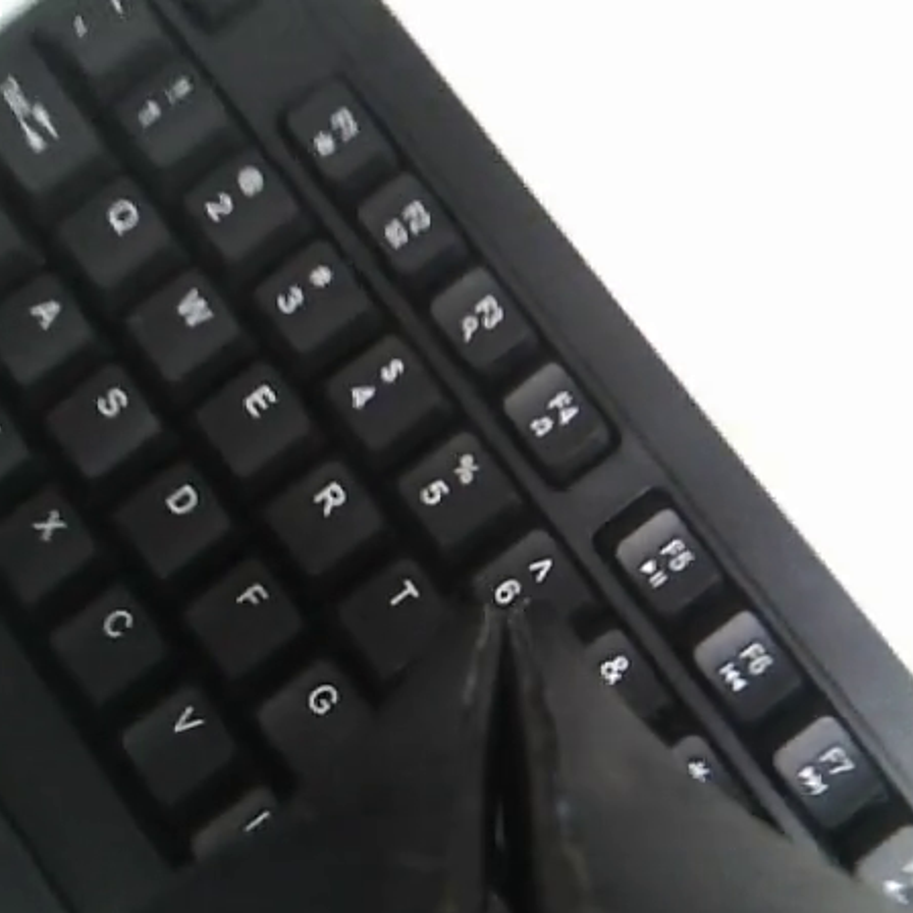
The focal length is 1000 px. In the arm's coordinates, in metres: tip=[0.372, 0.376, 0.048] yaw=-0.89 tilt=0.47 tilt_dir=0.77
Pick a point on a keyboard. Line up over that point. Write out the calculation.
Keyboard: at (235, 378)
Where the gripper would land: (503, 693)
Error right in the image ≈ -0.043 m
Error up in the image ≈ 0.048 m
Image right, in the arm's axes = (cos(yaw), sin(yaw)) = (cos(-0.89), sin(-0.89)) = (0.629, -0.777)
Image up, in the arm's axes = (-sin(yaw), cos(yaw)) = (0.777, 0.629)
Move = error right * image right + error up * image up = -0.043 * (0.629, -0.777) + 0.048 * (0.777, 0.629) = (0.010, 0.064) m
Target = tip + move = (0.372, 0.376) + (0.010, 0.064) = (0.382, 0.440) m
Length of the move = sqrt(0.010^2 + 0.064^2) = 0.065 m
Lined up already (within 0.02 m)? 0.065 >= 0.02, so no
